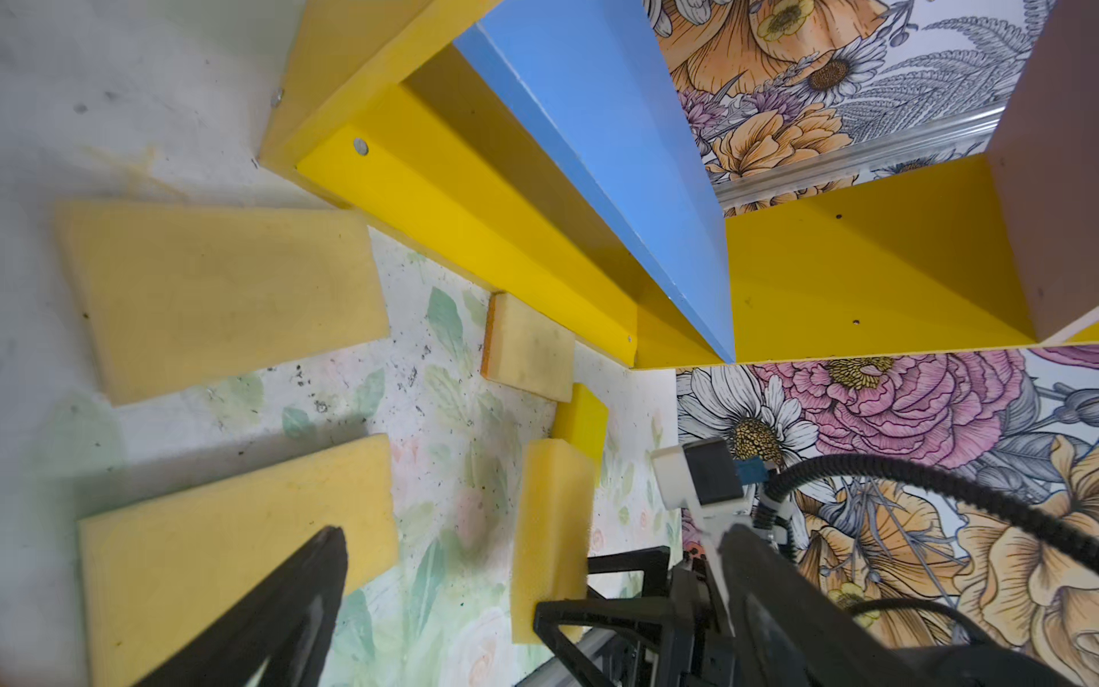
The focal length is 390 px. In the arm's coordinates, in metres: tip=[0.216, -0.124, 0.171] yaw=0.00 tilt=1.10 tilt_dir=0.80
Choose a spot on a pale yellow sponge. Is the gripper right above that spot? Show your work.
Pale yellow sponge: pixel (528, 344)
Going straight down, the gripper lands at: (281, 497)
Offset right in the picture ≈ 0.187 m
Offset up in the picture ≈ 0.095 m
Picture right, in the arm's axes = (cos(yaw), sin(yaw)) = (cos(0.00), sin(0.00)) = (1.000, 0.000)
Picture up, in the arm's axes = (-sin(yaw), cos(yaw)) = (0.000, 1.000)
Move = offset right × picture right + offset up × picture up = 0.187 × (1.000, 0.000) + 0.095 × (0.000, 1.000) = (0.187, 0.095) m
Goal = tip + move = (0.216, -0.124) + (0.187, 0.095) = (0.403, -0.029) m
Distance to move = √(0.187² + 0.095²) = 0.210 m
Lined up (within 0.02 m)? 0.210 ≥ 0.02, so no
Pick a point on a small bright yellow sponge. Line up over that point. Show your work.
Small bright yellow sponge: pixel (581, 418)
Going straight down, the gripper lands at: (281, 497)
Offset right in the picture ≈ 0.274 m
Offset up in the picture ≈ 0.036 m
Picture right, in the arm's axes = (cos(yaw), sin(yaw)) = (cos(0.00), sin(0.00)) = (1.000, 0.000)
Picture up, in the arm's axes = (-sin(yaw), cos(yaw)) = (0.000, 1.000)
Move = offset right × picture right + offset up × picture up = 0.274 × (1.000, 0.000) + 0.036 × (0.000, 1.000) = (0.274, 0.036) m
Goal = tip + move = (0.216, -0.124) + (0.274, 0.036) = (0.490, -0.088) m
Distance to move = √(0.274² + 0.036²) = 0.276 m
Already lined up (within 0.02 m)? 0.276 ≥ 0.02, so no
